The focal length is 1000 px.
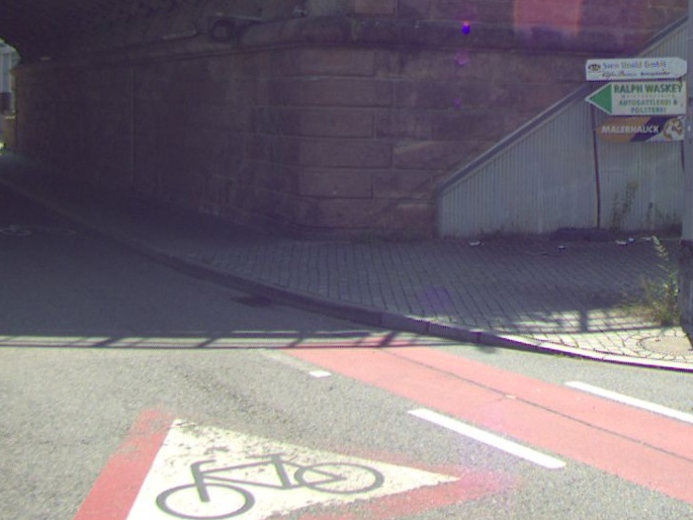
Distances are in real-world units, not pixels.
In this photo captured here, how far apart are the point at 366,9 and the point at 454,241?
9.52ft

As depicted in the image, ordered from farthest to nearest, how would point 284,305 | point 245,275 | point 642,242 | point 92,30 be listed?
point 92,30 → point 642,242 → point 245,275 → point 284,305

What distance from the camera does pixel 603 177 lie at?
12.5 meters

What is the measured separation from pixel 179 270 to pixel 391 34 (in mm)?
3625

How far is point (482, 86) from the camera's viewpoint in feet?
40.4

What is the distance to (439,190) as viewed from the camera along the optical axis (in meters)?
12.4

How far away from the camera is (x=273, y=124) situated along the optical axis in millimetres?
13285

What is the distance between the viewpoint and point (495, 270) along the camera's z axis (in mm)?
10158

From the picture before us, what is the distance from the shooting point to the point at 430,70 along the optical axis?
12.2 m

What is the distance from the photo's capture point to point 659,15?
12488mm

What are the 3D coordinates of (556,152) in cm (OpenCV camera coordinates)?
(265, -129, 1237)

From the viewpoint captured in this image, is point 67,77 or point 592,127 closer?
point 592,127

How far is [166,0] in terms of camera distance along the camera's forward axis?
703 inches

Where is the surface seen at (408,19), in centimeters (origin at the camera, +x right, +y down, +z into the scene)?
(75, -279, 1195)

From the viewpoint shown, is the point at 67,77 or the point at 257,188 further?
the point at 67,77

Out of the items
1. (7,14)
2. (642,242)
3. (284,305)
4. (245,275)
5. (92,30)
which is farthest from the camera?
(7,14)

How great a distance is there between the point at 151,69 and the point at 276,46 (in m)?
6.26

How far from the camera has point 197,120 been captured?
16.2m

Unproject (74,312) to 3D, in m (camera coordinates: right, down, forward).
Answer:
(-2.19, 0.39, 8.51)

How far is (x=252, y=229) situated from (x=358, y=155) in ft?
7.10

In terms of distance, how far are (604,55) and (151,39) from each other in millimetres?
9238

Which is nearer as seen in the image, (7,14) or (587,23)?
(587,23)

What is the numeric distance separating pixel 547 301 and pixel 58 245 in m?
6.83
